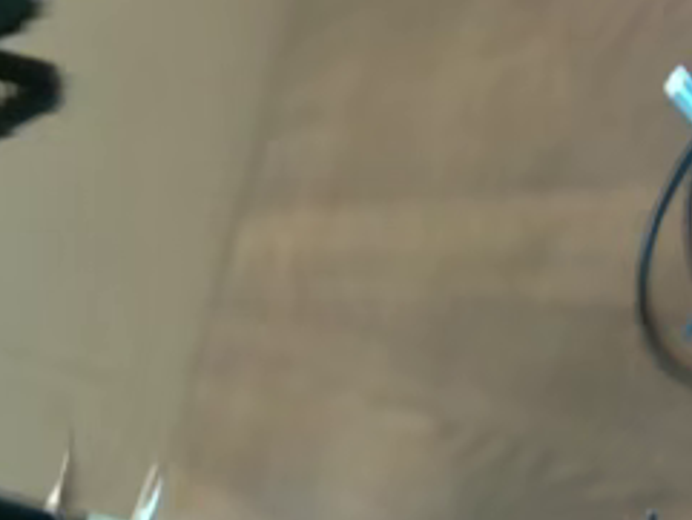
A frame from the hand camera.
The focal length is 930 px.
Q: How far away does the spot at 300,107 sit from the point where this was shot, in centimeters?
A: It's 100.8 centimeters away.
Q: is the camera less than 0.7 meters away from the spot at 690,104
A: yes
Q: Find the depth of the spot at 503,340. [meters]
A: Looks like 0.614 meters.
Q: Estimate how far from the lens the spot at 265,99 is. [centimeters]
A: Around 109.5 centimeters.
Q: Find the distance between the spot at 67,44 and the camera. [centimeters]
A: It's 96.9 centimeters away.
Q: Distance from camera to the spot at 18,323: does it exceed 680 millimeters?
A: yes
